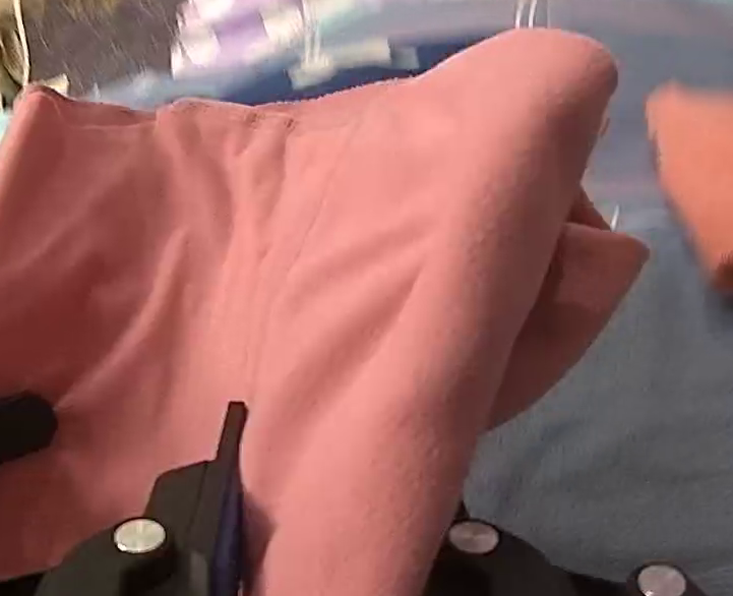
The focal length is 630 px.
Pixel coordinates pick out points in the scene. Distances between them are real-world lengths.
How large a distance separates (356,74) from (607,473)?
283 mm

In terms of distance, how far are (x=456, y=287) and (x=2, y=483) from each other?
0.475 feet

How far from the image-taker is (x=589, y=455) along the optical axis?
220 millimetres

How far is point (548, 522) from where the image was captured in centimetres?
20.5

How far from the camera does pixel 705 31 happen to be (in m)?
0.532

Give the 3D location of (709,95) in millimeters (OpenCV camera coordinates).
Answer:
(314, -175, 480)

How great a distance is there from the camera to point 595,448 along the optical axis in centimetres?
22.1

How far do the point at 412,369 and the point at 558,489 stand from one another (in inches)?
6.47

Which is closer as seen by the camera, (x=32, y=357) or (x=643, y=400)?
(x=32, y=357)

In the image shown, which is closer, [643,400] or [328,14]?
[643,400]

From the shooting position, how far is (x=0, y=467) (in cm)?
15.2

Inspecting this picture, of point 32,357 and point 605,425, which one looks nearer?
point 32,357

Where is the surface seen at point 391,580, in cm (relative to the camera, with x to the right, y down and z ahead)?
(0.4, 3.3, 6.7)

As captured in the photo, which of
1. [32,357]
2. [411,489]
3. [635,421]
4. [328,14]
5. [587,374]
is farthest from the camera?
[328,14]

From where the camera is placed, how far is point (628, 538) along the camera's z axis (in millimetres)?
189

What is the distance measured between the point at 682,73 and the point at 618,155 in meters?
0.183

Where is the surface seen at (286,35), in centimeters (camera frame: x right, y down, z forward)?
(-12.8, -43.5, 96.4)

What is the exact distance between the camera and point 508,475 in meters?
0.226

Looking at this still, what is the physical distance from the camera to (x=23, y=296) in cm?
16.0

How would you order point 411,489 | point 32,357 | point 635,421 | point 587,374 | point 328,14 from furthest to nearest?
point 328,14
point 587,374
point 635,421
point 32,357
point 411,489

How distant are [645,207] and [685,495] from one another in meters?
0.174

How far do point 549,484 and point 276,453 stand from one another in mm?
159

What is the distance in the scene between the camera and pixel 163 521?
0.082 metres
